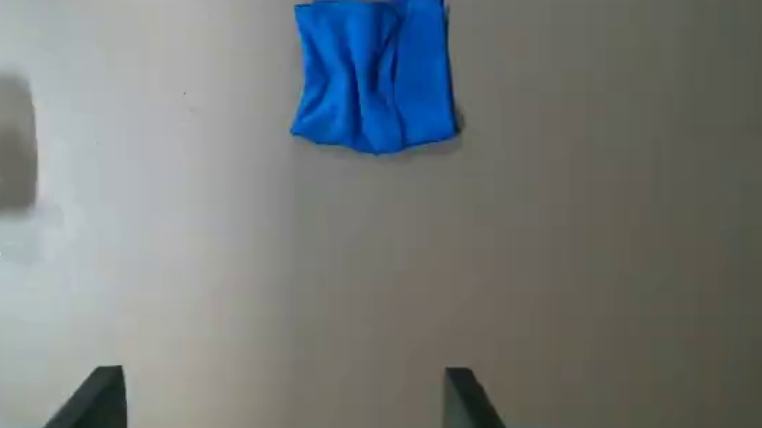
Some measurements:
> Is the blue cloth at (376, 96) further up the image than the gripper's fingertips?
yep
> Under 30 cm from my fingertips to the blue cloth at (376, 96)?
nope
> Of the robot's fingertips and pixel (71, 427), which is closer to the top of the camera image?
the robot's fingertips
